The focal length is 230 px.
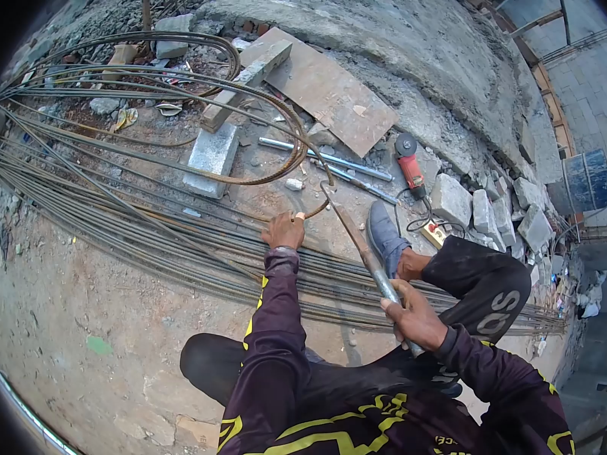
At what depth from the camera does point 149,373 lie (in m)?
0.521

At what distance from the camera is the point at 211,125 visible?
1.635 feet

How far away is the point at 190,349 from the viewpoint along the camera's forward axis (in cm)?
34.0

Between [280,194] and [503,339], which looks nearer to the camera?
[280,194]

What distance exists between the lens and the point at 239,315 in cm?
62.7

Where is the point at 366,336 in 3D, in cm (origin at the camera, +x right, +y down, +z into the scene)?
(21.8, 38.6, 73.7)

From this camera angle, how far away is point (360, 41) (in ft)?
2.210

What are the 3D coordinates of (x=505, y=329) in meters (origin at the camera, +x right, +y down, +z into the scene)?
(0.379, 0.194, 0.284)

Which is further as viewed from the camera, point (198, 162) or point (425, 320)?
point (198, 162)

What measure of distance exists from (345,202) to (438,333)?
0.547m

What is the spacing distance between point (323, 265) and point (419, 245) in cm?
42.1

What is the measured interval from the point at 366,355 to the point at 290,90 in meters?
0.962

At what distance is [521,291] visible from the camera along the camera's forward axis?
0.879ft

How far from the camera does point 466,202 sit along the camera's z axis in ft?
3.080

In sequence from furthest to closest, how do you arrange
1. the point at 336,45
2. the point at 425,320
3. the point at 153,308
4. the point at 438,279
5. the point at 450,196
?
1. the point at 450,196
2. the point at 336,45
3. the point at 153,308
4. the point at 438,279
5. the point at 425,320

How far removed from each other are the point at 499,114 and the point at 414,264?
3.599ft

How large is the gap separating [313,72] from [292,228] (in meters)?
0.549

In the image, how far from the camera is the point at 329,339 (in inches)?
27.23

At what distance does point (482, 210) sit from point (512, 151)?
1.737 ft

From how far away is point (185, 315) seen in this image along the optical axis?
58.7cm

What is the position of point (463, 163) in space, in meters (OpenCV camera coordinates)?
(0.759, -0.318, 0.900)

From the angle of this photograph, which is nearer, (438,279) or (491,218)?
(438,279)

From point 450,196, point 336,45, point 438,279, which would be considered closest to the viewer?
point 438,279
